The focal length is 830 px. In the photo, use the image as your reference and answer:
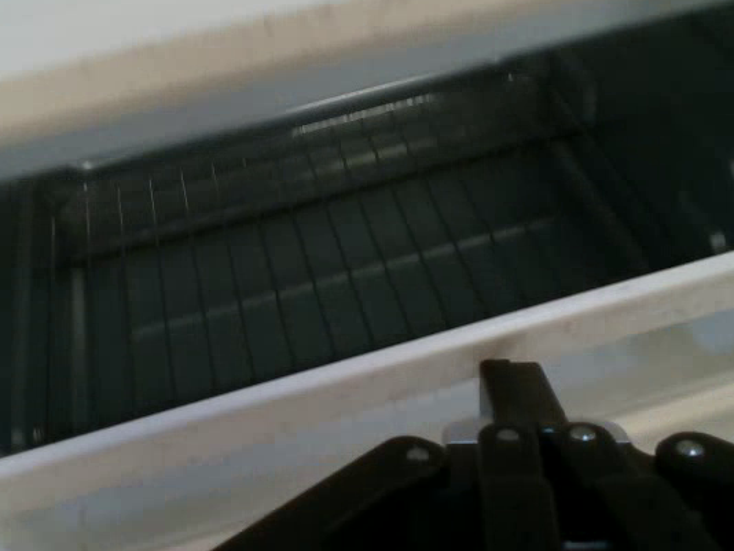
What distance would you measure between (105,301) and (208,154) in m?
0.128

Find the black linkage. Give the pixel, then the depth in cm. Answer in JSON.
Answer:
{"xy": [514, 514], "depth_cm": 10.8}

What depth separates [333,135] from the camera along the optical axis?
553 mm

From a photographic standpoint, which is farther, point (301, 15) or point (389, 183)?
point (389, 183)

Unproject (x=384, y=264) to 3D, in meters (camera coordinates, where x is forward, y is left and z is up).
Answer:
(0.477, -0.010, 0.006)

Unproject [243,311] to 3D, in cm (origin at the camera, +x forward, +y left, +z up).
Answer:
(46.9, 6.9, -2.0)

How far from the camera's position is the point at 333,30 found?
239mm

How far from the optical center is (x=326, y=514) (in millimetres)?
117

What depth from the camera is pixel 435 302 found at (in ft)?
1.489

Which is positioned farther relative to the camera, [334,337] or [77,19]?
[334,337]

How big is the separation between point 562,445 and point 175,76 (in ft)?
0.509

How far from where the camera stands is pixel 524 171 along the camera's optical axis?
512mm

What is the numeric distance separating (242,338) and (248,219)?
0.095 meters

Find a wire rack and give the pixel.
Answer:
(334, 268)

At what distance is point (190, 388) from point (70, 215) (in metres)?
0.166

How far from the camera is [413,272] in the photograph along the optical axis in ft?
1.546

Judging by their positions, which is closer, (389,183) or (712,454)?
(712,454)

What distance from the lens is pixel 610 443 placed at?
136mm

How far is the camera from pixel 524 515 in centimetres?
10.8
